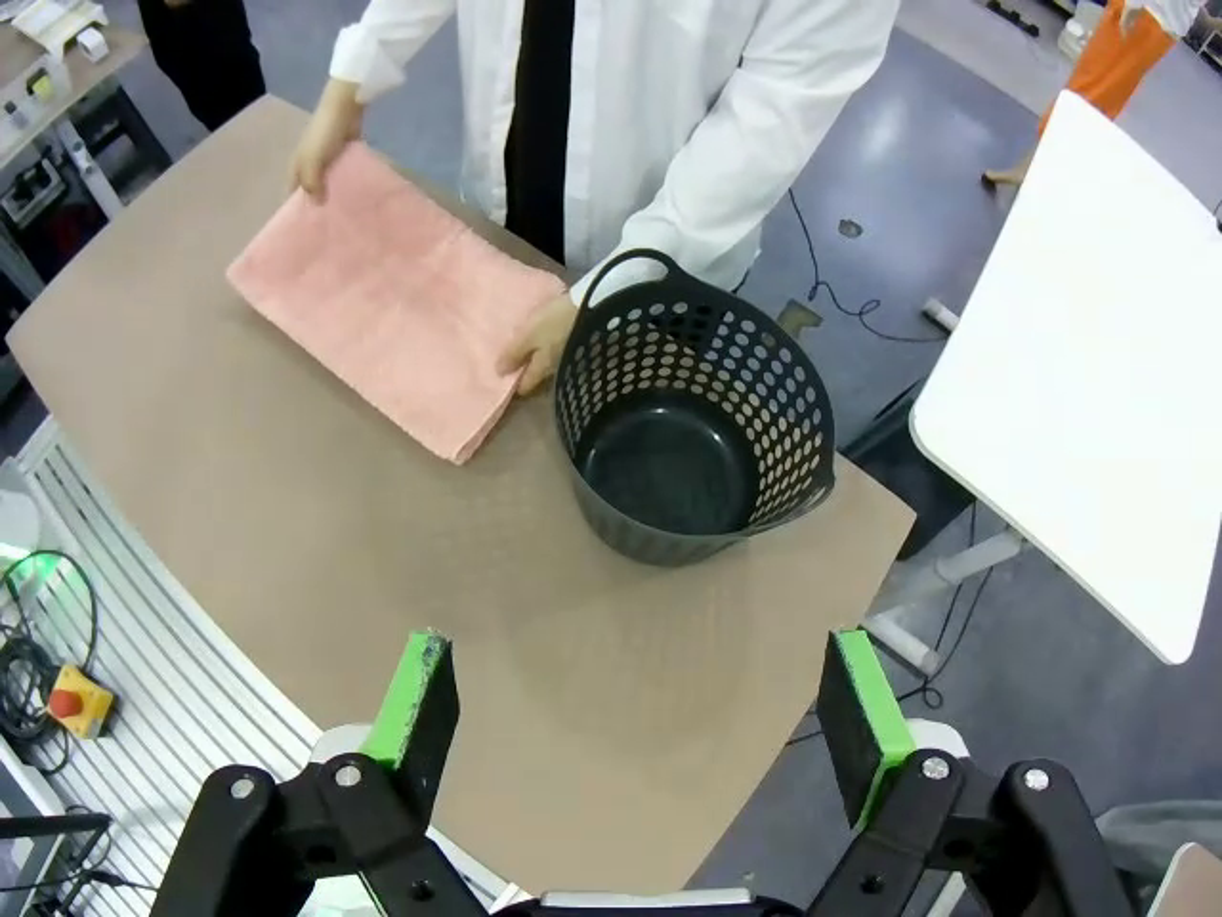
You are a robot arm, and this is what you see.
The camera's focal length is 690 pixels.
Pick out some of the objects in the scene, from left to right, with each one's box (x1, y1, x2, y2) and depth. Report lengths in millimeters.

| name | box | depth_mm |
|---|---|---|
| white table | [0, 418, 519, 917] | 748 |
| black plastic basket | [554, 250, 834, 565] | 784 |
| white table | [869, 94, 1222, 663] | 887 |

